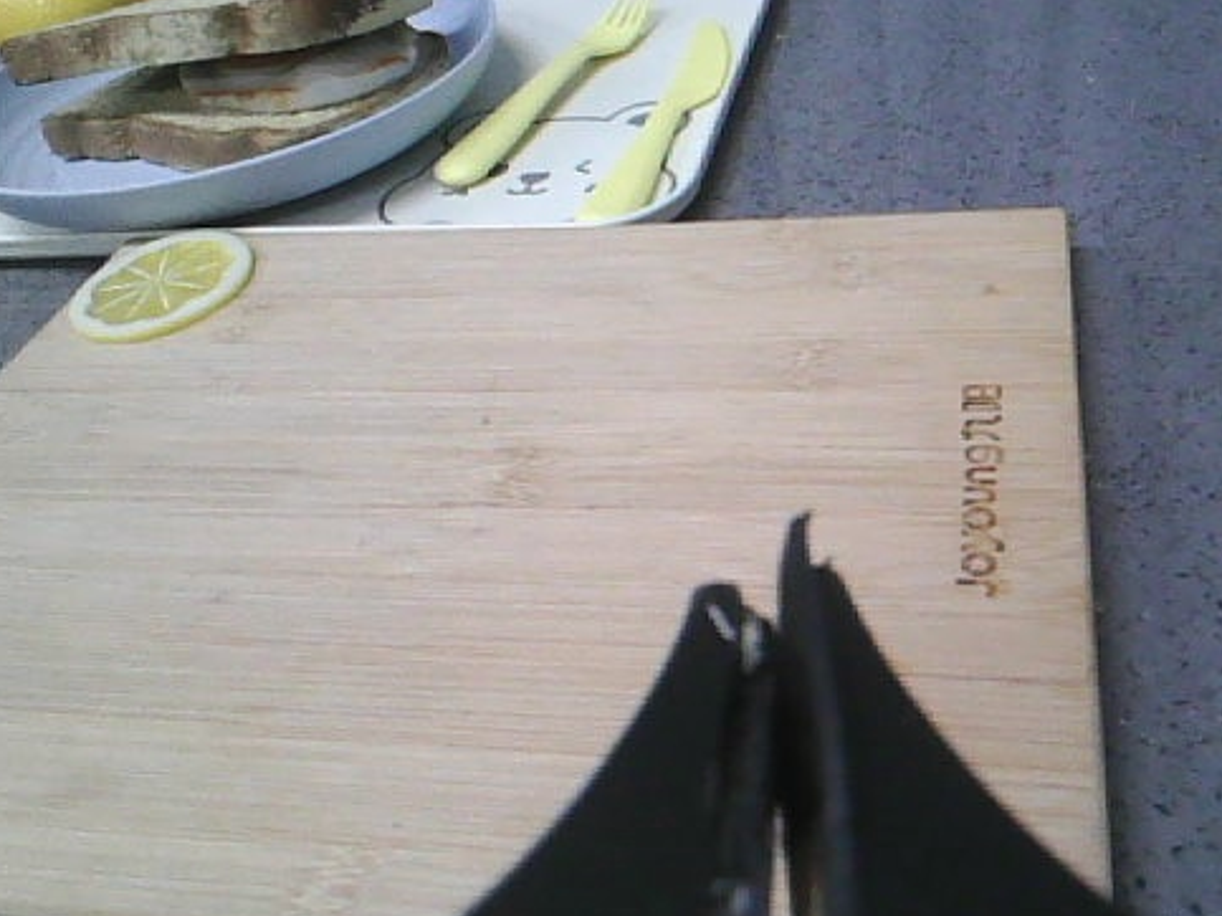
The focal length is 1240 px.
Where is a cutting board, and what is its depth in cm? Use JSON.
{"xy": [327, 570], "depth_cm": 30.2}
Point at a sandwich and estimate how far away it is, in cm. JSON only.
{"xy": [254, 64], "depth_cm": 47.2}
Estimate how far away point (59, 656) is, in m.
0.292
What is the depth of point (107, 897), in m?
0.241
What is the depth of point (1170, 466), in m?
0.311
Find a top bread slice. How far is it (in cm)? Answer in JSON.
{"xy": [304, 6], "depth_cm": 45.0}
